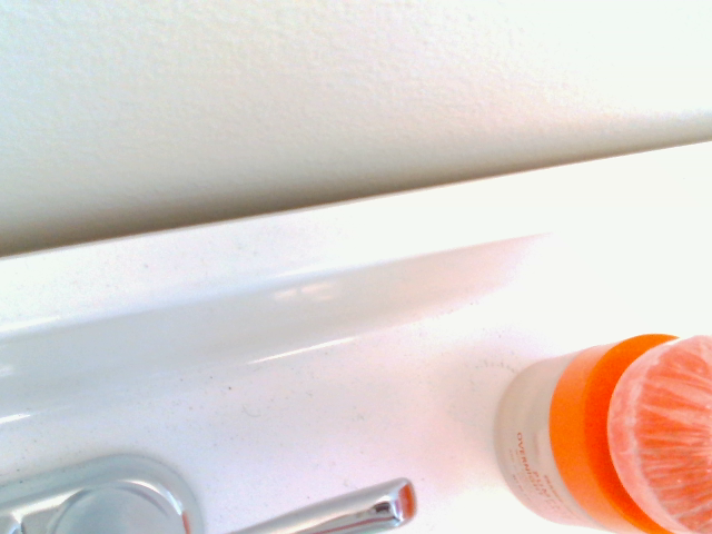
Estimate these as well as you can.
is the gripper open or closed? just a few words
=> can't tell, no gripper visible
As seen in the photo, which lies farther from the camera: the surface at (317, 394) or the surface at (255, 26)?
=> surface at (317, 394)
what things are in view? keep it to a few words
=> textured wall, white sink, chrome faucet, container with orange lid
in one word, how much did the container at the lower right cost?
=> unknown
